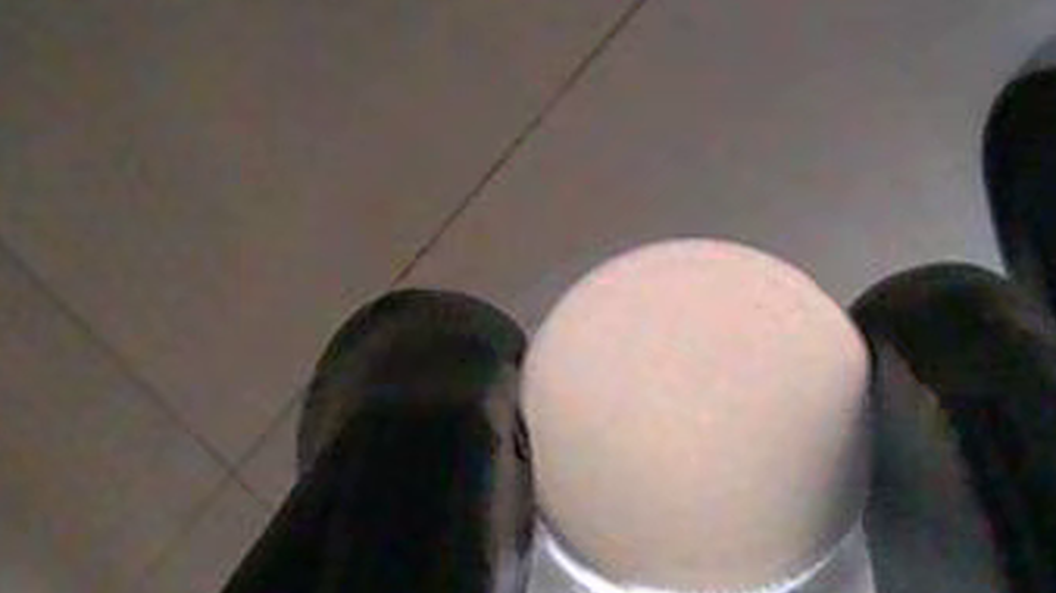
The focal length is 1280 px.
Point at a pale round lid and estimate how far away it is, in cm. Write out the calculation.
Pixel: (698, 376)
Endpoints: (526, 422), (863, 422)
Apparent size = 863 - 526 = 337 px
Physical size ≈ 2.4 cm
Distance from the camera = focal length · physical size / apparent size = 1280 · 2.4 / 337 = 9.1 cm
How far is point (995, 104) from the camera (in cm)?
59.6
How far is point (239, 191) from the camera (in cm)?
71.5
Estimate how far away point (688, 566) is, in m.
0.09
